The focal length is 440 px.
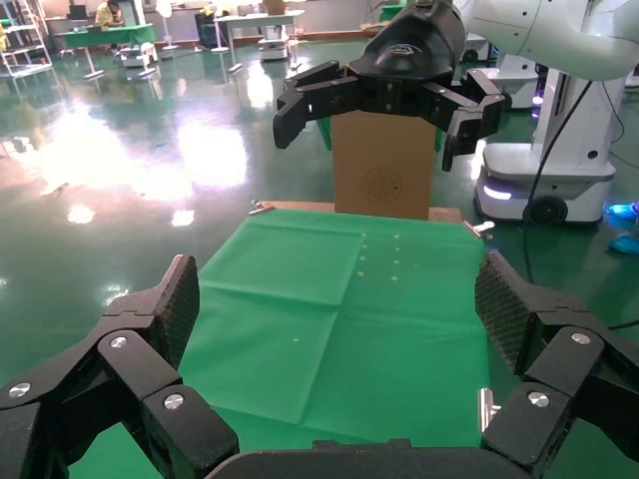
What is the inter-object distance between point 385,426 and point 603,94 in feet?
6.205

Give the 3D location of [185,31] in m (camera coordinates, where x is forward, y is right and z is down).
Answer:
(6.024, -1.879, -2.908)

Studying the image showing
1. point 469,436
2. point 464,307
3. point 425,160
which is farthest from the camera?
point 425,160

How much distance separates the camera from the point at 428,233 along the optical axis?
0.998 metres

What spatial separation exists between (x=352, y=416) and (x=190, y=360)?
0.909ft

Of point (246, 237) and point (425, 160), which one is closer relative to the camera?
point (246, 237)

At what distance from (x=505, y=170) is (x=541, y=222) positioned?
33.6cm

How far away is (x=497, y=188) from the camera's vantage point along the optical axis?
7.245 feet

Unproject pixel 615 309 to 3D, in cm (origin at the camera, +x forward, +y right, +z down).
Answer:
(168.3, 113.7, 27.2)

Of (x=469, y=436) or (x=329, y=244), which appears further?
(x=329, y=244)

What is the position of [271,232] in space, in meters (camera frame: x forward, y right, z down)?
(1.021, -0.115, -0.017)

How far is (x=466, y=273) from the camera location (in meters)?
0.862

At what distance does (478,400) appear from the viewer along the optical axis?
0.620 meters

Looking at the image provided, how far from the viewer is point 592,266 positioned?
75.51 inches

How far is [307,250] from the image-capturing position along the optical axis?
0.954 metres

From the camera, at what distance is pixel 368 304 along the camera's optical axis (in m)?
0.803

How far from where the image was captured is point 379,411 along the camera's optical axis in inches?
24.26

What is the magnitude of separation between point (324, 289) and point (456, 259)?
287mm

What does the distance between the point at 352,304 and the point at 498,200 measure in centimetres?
164.2

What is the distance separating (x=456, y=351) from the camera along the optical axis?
2.295 feet

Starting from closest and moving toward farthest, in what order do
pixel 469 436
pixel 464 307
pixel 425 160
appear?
pixel 469 436 < pixel 464 307 < pixel 425 160

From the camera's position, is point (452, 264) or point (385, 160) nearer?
point (452, 264)

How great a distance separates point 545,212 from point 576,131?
0.409m
